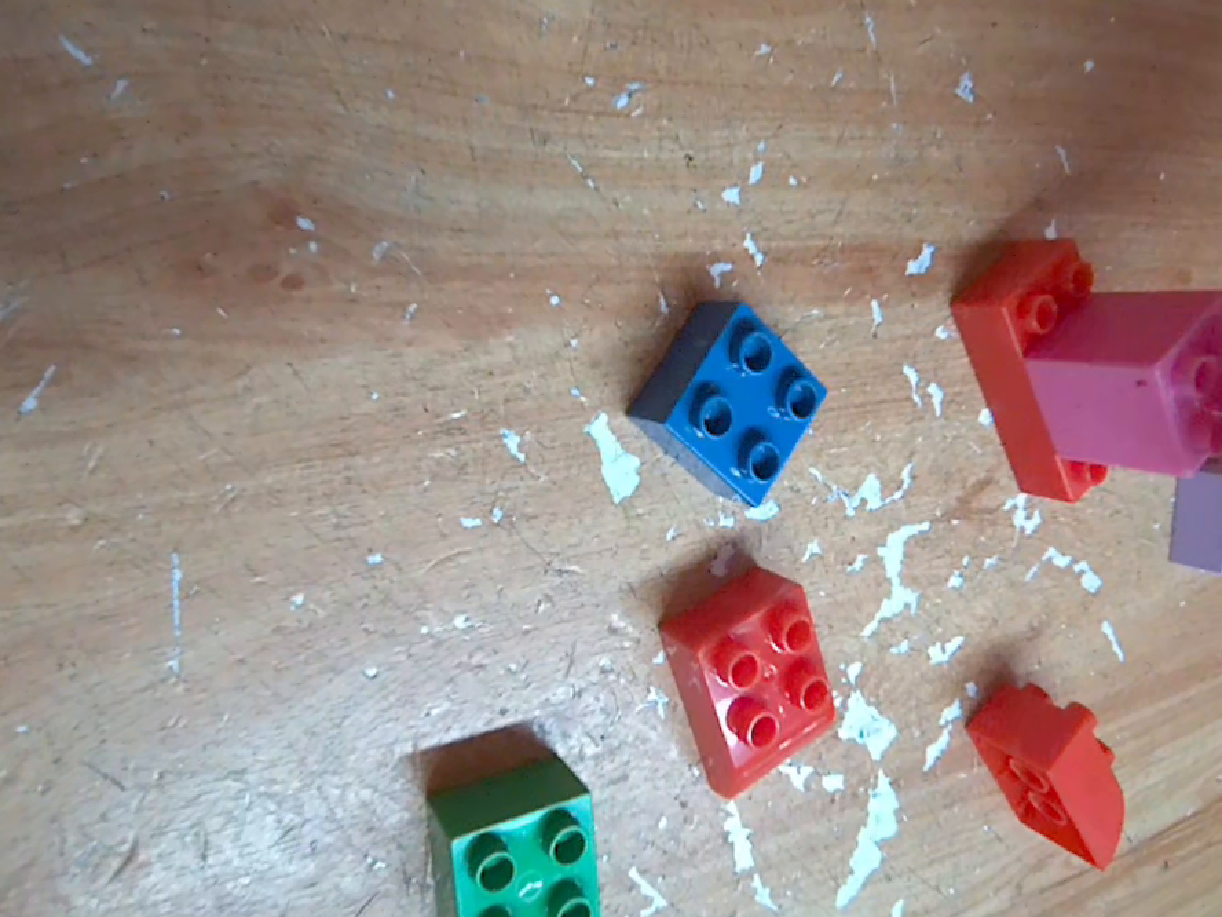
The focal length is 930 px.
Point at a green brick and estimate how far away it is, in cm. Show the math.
Location: (494, 824)
Opposite edges: (436, 892), (594, 840)
Span in the image = sqrt((594 - 436)^2 + (892 - 840)^2) = 166 px
True span: about 3.4 cm
Depth = focal length * true span / span in the image = 930 * 3.4 / 166 = 19.0 cm
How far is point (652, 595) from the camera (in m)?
0.224
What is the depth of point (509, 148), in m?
0.190
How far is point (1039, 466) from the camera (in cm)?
26.8
